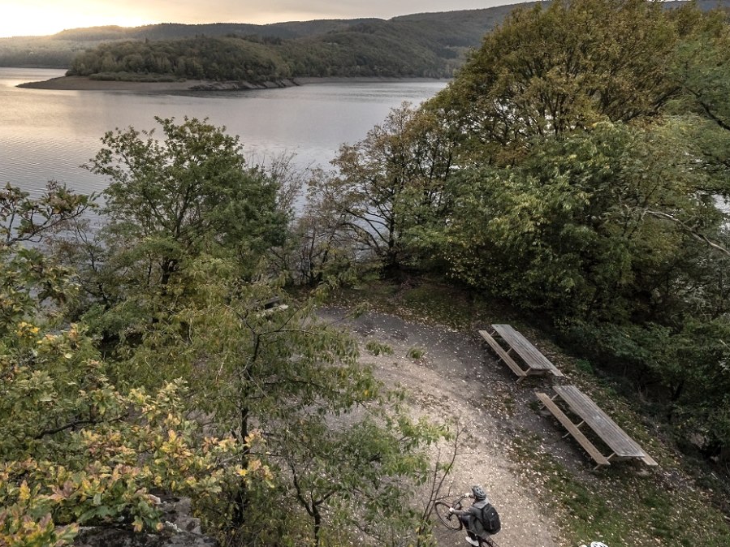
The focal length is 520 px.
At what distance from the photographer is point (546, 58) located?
1837 centimetres

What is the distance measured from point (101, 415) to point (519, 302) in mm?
15394

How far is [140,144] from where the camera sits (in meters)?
13.9

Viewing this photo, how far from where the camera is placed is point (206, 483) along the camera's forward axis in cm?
383

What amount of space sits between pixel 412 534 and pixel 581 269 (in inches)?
457

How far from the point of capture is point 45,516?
2465 millimetres

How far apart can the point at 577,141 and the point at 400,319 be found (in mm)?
6997

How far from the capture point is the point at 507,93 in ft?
62.2

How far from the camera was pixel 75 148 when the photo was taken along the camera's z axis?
30393 millimetres

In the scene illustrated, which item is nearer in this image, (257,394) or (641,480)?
(257,394)

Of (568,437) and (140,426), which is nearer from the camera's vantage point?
(140,426)

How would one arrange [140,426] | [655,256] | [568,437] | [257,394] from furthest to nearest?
[655,256] → [568,437] → [257,394] → [140,426]

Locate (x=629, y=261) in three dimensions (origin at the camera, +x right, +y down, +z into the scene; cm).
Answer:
(672, -32, 1565)

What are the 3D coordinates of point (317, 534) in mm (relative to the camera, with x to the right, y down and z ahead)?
(-599, 2986, 5916)

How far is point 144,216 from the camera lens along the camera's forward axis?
560 inches

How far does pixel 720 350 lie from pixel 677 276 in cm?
483

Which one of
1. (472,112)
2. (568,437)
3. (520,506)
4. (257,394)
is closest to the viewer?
(257,394)

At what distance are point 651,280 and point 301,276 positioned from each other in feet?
37.8

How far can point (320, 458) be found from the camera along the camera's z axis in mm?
6234

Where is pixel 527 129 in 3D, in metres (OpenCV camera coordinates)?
(5.21, -4.93, 19.29)

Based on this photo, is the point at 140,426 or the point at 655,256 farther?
the point at 655,256

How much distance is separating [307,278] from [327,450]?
46.5 ft

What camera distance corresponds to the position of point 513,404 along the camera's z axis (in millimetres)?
13591
